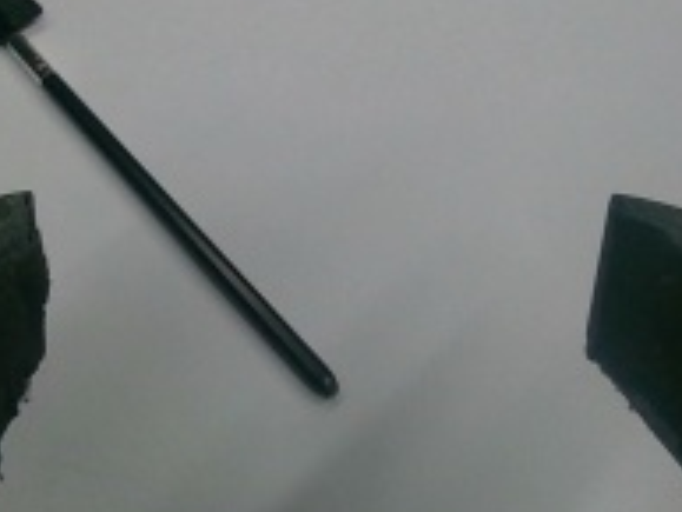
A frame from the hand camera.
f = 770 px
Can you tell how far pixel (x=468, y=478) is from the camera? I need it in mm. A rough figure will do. Approximately 168 mm.
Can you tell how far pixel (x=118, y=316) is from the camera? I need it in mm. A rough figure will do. Approximately 175 mm.
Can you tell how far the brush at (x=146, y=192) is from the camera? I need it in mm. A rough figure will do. Approximately 190 mm.
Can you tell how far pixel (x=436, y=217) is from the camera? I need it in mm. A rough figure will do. Approximately 202 mm.
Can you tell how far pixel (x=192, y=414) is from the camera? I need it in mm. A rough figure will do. Approximately 166 mm.
